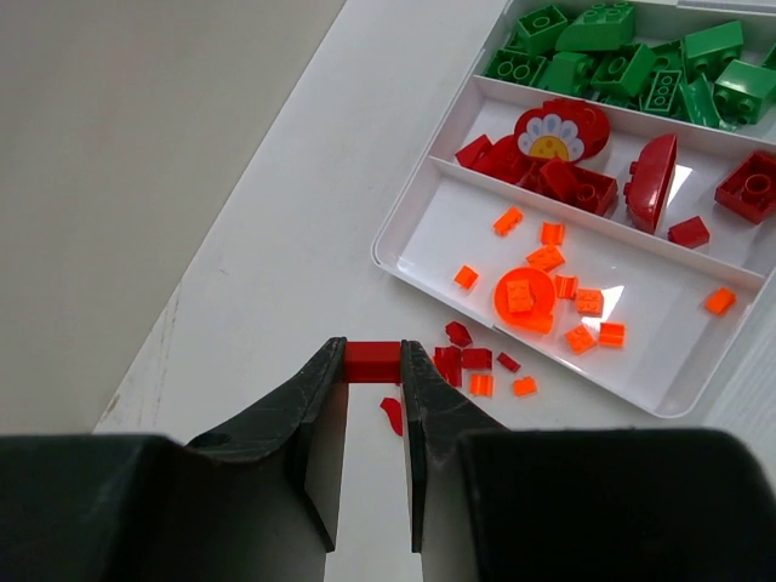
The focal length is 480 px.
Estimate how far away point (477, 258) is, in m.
0.40
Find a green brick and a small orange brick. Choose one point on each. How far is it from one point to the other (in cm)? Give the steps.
Green brick: at (604, 27), depth ≈ 33.9 cm
Small orange brick: at (588, 297), depth ≈ 34.4 cm
Offset in the image plane ≈ 19.5 cm
Depth offset = 34.4 - 33.9 = 0.5 cm
Distance = √(offset in the image plane² + depth offset²) = √(19.5² + 0.5²) = 19.5 cm
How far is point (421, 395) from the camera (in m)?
0.10
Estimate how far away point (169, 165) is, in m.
0.53
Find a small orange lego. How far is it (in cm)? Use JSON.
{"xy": [720, 300], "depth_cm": 30.3}
